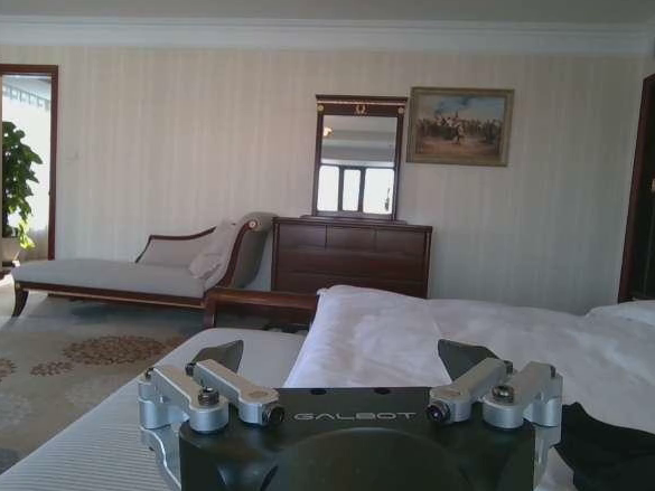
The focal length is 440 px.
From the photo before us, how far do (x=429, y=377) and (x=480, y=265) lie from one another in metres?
2.970

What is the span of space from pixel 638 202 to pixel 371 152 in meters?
2.041

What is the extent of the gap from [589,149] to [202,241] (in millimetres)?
3173

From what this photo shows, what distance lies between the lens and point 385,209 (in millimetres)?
3612

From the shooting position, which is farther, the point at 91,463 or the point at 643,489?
the point at 91,463

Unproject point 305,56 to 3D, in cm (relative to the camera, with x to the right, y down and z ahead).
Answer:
(-18.7, -155.4, 362.2)

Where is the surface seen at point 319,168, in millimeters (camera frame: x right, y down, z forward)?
(-68, -632, 3625)

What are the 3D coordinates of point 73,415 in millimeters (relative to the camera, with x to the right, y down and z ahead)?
(-1075, 720, 1819)

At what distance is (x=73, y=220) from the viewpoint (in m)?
3.879

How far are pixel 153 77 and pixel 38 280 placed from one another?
1.900 metres

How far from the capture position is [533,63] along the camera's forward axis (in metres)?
3.477

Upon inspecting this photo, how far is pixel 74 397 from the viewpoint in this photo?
6.515 feet

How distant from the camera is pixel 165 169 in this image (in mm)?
3783

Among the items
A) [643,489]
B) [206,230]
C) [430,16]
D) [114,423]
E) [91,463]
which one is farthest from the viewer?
[206,230]

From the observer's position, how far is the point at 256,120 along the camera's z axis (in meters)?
3.690

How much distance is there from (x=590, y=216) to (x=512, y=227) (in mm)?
601

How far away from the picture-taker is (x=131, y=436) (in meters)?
0.876

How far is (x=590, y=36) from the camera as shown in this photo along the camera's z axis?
342.6cm

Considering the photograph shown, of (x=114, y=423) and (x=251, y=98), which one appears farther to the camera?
(x=251, y=98)

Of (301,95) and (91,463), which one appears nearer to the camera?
(91,463)

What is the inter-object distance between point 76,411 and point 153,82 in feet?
9.389

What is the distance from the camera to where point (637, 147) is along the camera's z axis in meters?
3.361

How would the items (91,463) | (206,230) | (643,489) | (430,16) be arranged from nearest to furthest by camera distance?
1. (643,489)
2. (91,463)
3. (430,16)
4. (206,230)
